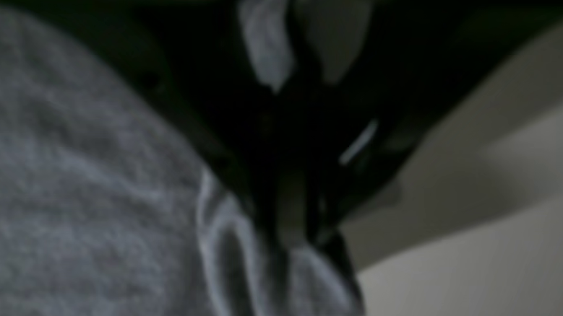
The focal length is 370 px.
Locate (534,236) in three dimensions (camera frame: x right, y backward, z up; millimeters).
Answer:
(96, -139, -30)

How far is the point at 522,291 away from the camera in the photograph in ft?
0.473

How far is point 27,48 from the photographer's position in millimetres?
165

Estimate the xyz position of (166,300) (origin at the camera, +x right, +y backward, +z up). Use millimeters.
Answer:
(-54, -176, -67)

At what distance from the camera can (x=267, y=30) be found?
0.137 metres

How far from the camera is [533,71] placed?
0.128 meters

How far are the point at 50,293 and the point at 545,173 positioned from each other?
221 millimetres

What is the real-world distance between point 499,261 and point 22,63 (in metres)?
0.210

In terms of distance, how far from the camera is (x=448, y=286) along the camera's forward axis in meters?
0.150

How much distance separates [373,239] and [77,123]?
0.136 meters

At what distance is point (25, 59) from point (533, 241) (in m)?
0.215

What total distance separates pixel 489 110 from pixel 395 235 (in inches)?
2.33

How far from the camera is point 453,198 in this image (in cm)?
14.2

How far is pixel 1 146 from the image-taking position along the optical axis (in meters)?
0.176

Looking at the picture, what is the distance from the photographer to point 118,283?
0.590 ft

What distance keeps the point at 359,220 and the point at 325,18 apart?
0.265 feet

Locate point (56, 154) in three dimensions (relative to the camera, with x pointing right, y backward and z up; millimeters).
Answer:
(-97, -171, 1)

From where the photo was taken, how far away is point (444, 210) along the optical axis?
0.471 ft
